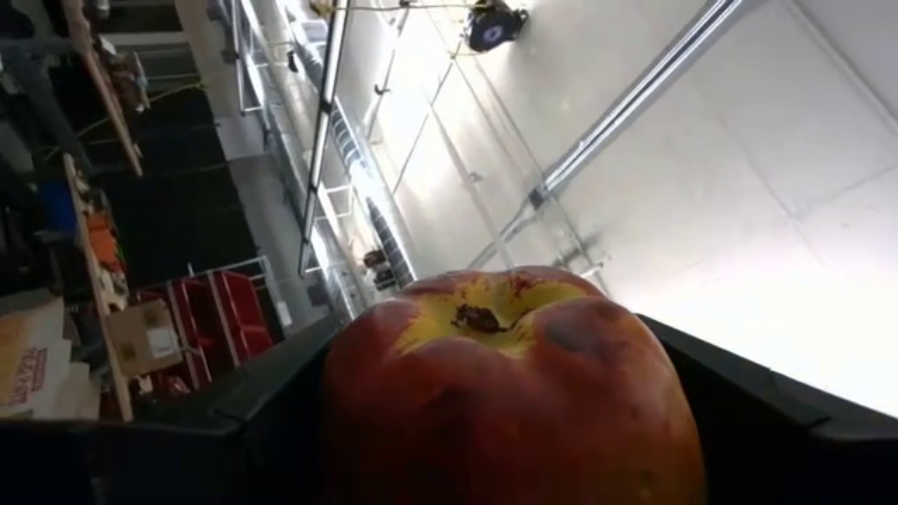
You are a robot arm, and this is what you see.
how far is the apple at (507,400) away from the gripper tips
[A] 79 millimeters
[B] 47 millimeters
[C] 27 millimeters
[B] 47 millimeters
